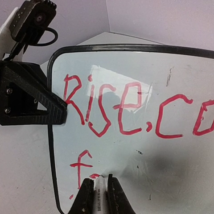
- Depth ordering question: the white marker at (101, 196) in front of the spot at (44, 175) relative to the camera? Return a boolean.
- true
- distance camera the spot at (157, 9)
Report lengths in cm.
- 49.2 cm
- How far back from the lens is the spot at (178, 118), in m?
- 0.102 m
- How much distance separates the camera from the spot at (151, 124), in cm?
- 11.0 cm
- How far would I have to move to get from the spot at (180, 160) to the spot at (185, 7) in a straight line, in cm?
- 53.8 cm
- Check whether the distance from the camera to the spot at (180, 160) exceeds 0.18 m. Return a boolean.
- false
